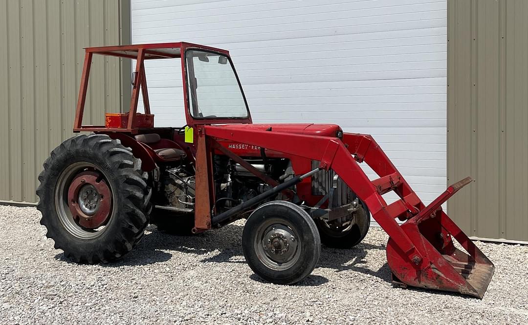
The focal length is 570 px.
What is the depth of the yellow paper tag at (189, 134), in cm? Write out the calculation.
Endpoints: (189, 126), (188, 143)
Real size ≈ 16.0 cm
Size in the image = √((189 − 188)² + (143 − 126)²) = 17 px
Depth = focal length × real size ÷ size in the image = 570 × 16.0 ÷ 17 = 536.5 cm
